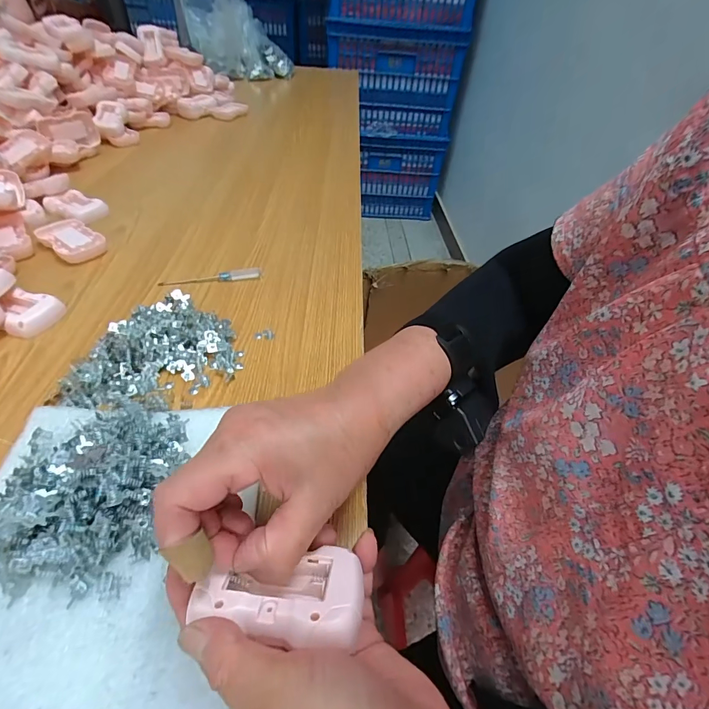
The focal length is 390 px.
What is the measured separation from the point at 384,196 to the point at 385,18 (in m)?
0.77

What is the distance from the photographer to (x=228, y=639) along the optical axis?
0.17 m

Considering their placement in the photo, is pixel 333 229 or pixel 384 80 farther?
pixel 384 80

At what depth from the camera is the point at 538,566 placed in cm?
24.7

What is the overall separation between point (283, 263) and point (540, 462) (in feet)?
1.31

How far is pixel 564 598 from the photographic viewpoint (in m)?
0.23

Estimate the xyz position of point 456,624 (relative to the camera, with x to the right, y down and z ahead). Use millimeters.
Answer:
(85, 224, 325)

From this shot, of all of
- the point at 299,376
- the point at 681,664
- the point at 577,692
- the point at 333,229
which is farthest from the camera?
the point at 333,229

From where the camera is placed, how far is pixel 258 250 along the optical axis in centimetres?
54.7

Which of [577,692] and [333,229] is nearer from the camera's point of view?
[577,692]

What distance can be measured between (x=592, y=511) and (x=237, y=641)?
0.643ft

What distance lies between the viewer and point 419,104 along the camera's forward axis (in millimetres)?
1775

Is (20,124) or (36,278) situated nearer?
(36,278)

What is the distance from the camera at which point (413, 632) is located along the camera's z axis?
0.88m

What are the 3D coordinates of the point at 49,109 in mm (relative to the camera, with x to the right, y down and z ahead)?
(-542, -436, 698)

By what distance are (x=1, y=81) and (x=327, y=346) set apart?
801 millimetres

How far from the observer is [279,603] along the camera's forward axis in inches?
7.62

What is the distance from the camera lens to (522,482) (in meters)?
0.28

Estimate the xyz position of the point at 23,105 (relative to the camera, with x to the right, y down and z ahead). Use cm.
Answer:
(-54.5, -41.0, 64.6)

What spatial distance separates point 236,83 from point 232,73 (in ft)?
0.37

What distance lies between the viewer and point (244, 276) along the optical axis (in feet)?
1.61

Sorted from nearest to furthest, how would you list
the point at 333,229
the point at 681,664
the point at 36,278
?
1. the point at 681,664
2. the point at 36,278
3. the point at 333,229

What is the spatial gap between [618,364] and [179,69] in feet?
3.68
